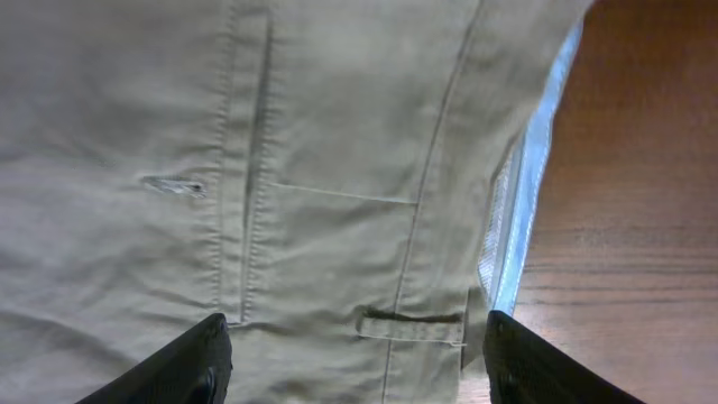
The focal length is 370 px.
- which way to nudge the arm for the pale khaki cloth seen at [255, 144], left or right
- Left
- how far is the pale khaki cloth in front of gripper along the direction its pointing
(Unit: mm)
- 96 millimetres
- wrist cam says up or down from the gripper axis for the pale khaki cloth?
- Up
